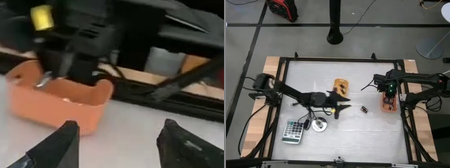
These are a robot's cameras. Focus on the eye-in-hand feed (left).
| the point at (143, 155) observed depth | 39.7 cm. |
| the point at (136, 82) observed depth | 57.4 cm. |
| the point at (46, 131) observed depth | 39.2 cm. |
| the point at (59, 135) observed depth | 8.5 cm. |
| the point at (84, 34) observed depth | 31.6 cm. |
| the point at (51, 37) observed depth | 33.2 cm. |
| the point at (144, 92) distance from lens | 53.0 cm. |
